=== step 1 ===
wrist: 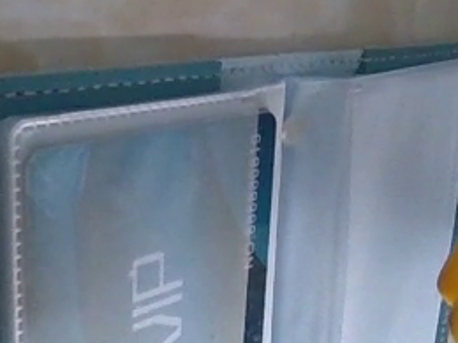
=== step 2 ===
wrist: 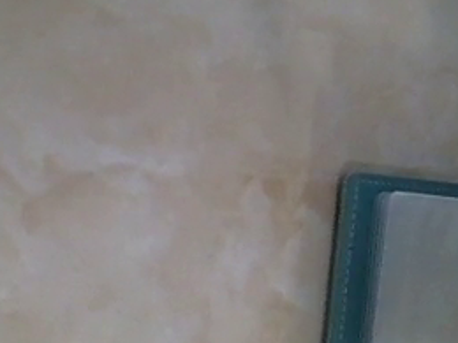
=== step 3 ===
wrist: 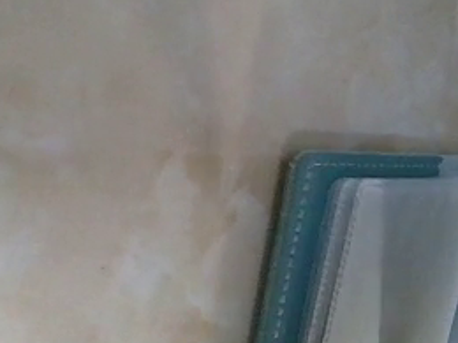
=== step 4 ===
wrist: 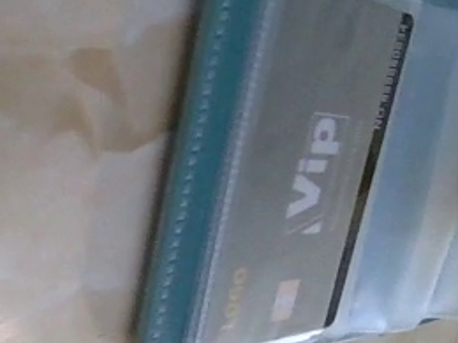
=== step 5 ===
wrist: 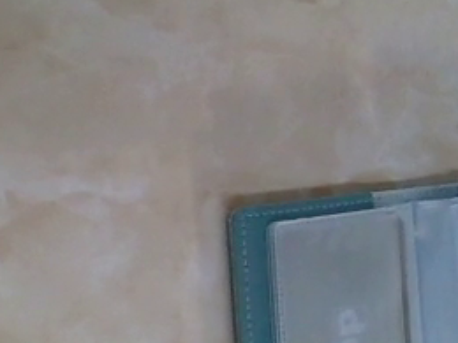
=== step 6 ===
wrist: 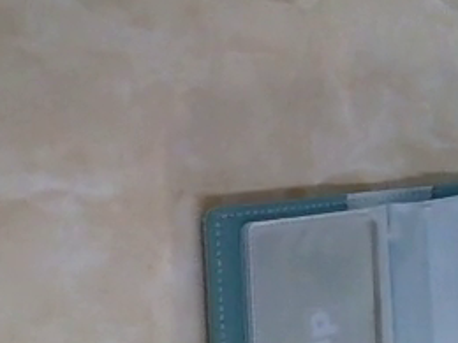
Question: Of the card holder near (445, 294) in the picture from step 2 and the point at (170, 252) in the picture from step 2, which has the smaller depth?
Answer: point at (170, 252) in the picture from step 2

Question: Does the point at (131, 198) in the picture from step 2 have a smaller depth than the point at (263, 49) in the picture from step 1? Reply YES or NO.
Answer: NO.

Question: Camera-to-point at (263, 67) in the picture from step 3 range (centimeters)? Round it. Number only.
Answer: 15

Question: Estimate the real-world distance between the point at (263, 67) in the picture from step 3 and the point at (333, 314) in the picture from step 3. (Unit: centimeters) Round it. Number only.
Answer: 6

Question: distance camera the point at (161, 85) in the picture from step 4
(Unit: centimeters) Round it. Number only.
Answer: 14

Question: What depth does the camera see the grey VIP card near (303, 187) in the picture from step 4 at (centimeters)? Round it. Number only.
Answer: 17

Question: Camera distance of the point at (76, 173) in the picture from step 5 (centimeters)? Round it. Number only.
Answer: 20

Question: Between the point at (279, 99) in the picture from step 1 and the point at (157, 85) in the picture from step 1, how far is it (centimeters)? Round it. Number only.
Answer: 3

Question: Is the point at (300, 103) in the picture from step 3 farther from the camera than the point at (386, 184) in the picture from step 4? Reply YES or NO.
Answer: NO.

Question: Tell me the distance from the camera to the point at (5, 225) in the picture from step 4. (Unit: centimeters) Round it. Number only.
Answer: 12

